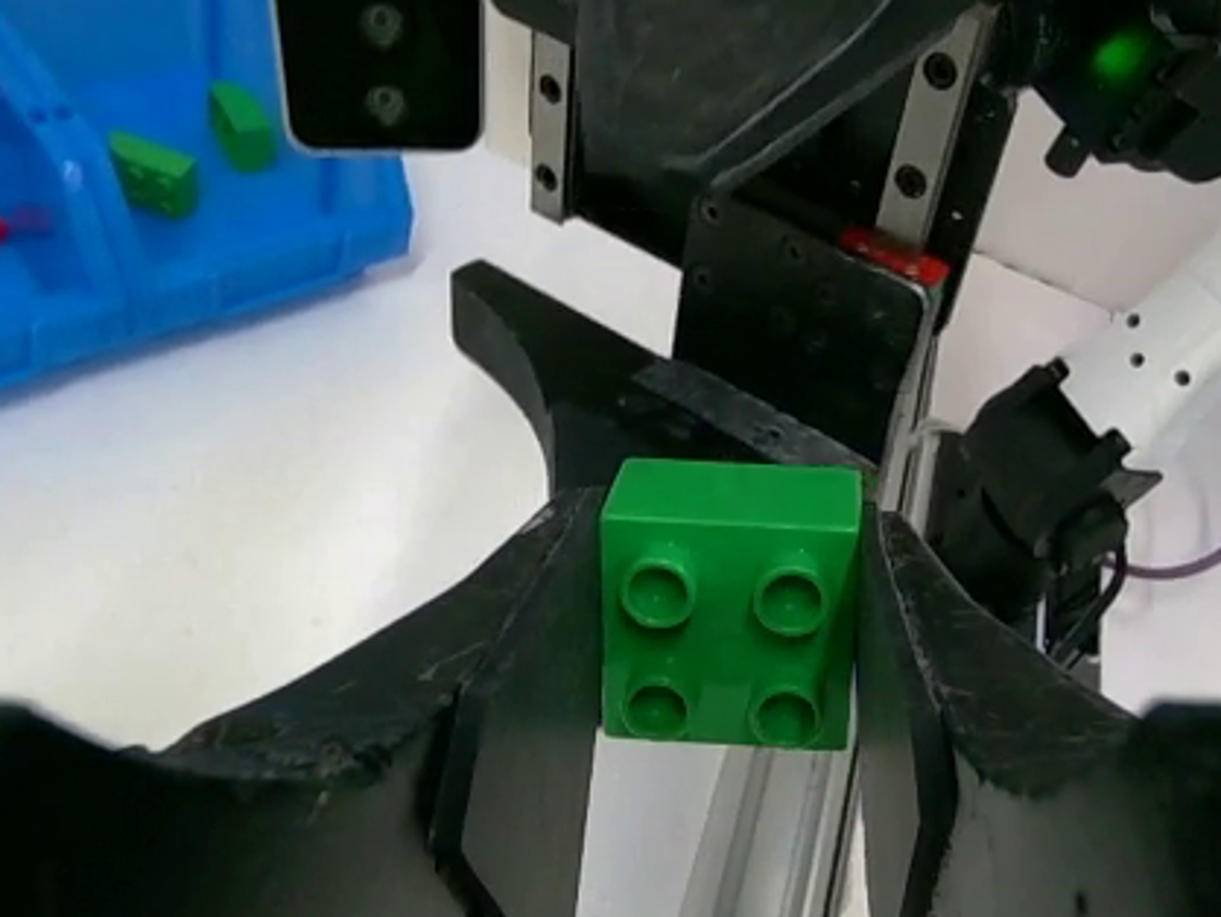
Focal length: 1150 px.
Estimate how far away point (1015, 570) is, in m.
0.599
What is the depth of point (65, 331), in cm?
51.8
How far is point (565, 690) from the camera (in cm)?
11.3
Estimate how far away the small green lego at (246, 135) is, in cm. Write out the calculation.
True size ≈ 5.6 cm
Edge pixels: (219, 82), (263, 168)
Size in pixels = √((263 − 219)² + (168 − 82)²) = 97 px
Depth = focal length × true size ÷ size in pixels = 1150 × 5.6 ÷ 97 = 66.4 cm
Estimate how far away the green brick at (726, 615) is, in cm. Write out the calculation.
True size ≈ 3.6 cm
Edge pixels: (721, 744), (734, 464)
Size in pixels = √((734 − 721)² + (744 − 464)²) = 280 px
Depth = focal length × true size ÷ size in pixels = 1150 × 3.6 ÷ 280 = 14.8 cm
